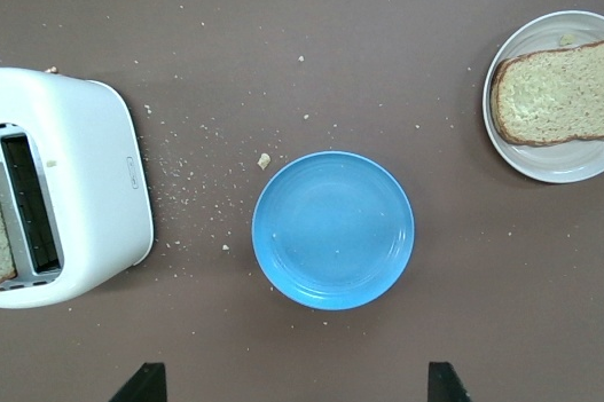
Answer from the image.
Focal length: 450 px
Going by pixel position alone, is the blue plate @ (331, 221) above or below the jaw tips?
In the photo, the blue plate @ (331, 221) is above the jaw tips.
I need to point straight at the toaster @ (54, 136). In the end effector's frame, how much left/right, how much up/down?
Aligning the claw with the toaster @ (54, 136) in the gripper frame takes 23.3 cm to the left and 10.2 cm up.
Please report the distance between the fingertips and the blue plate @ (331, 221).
It's 39.6 cm.
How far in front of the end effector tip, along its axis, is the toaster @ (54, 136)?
Roughly 23.7 cm.
